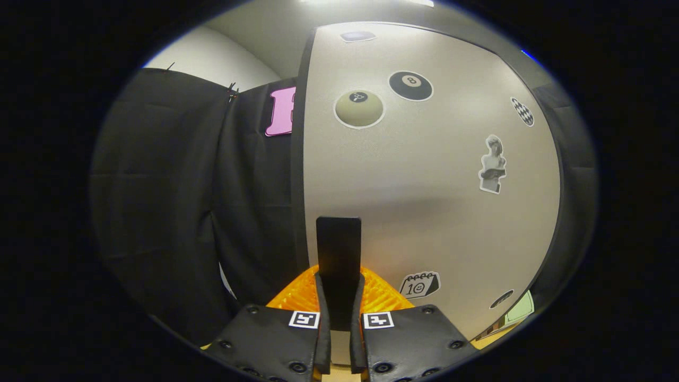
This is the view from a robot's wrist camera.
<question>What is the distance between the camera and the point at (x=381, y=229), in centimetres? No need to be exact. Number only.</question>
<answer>14</answer>
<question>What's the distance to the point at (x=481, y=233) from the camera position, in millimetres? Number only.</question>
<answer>119</answer>
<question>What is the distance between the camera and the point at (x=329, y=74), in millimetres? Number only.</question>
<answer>138</answer>
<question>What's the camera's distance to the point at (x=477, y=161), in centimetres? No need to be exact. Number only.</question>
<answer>12</answer>
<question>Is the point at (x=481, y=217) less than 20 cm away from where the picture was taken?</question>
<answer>Yes.</answer>
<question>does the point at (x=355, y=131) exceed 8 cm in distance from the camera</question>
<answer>Yes.</answer>
